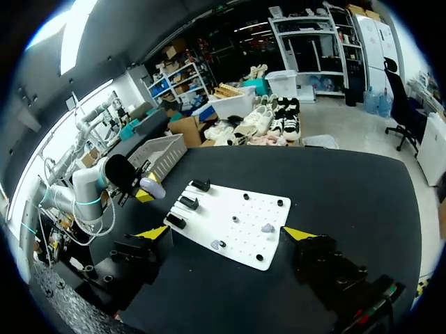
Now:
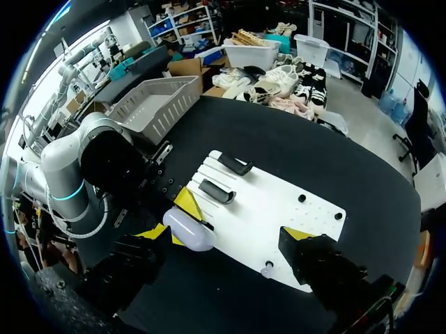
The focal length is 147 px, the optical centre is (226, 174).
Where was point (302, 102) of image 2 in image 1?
[276, 134]
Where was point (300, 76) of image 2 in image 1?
[275, 112]
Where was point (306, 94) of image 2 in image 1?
[280, 126]
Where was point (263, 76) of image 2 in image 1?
[242, 122]
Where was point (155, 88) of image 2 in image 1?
[157, 145]
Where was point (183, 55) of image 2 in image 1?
[182, 113]
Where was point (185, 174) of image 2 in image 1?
[175, 198]
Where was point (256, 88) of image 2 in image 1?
[235, 134]
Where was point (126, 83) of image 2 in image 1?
[134, 143]
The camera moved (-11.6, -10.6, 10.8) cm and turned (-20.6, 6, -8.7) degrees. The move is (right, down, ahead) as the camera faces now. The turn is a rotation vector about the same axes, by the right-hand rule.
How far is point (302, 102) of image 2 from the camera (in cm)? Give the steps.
Same point in image 1: (276, 134)
Lens distortion: too large to triangulate
Estimated depth ≈ 63.7 cm
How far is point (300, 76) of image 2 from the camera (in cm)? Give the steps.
Same point in image 1: (275, 112)
Lens distortion: too large to triangulate
Estimated depth ≈ 73.0 cm
